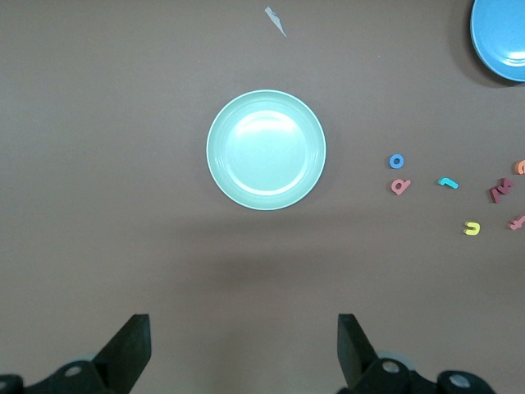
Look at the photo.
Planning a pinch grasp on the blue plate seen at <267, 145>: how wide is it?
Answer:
About 7.7 in, judging by the image.
